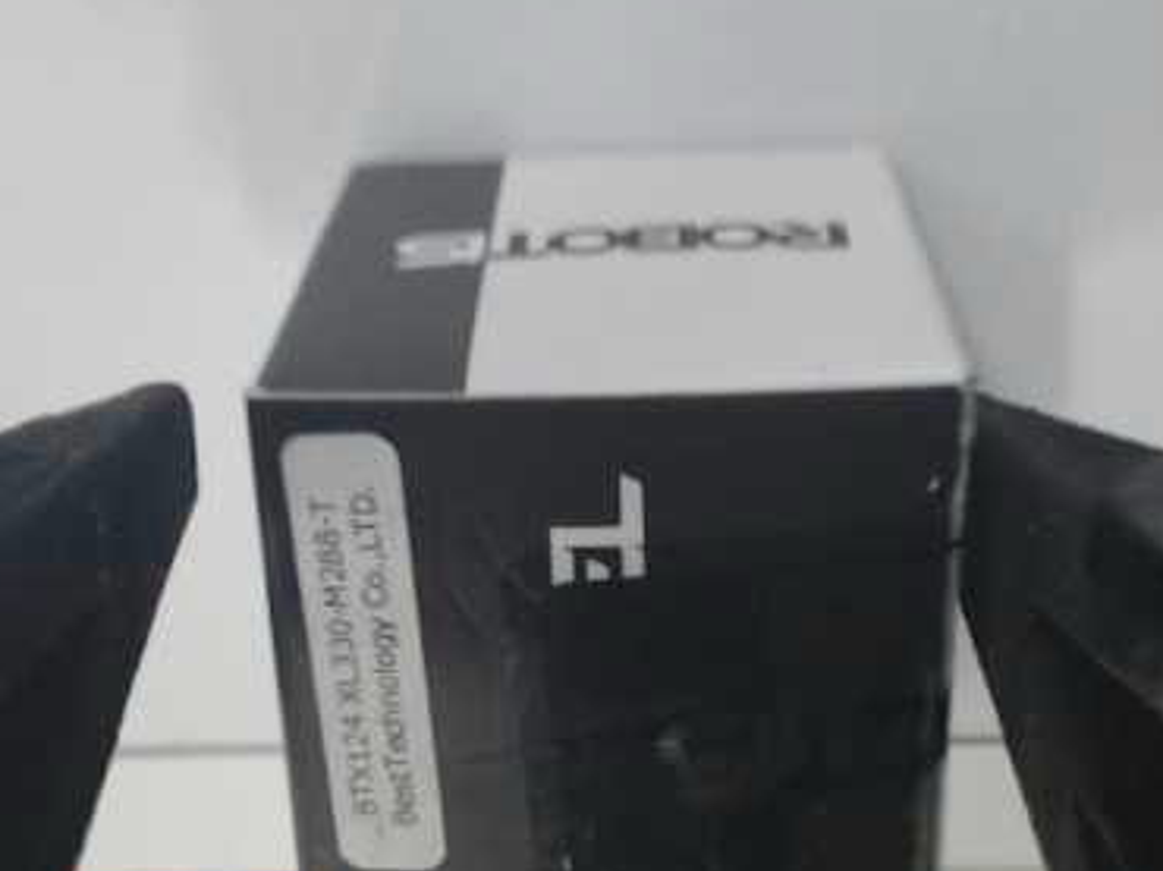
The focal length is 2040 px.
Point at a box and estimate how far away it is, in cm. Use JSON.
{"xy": [608, 426], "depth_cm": 13.3}
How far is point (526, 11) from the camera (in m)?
0.180
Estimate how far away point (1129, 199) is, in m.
0.187
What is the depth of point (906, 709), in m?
0.140
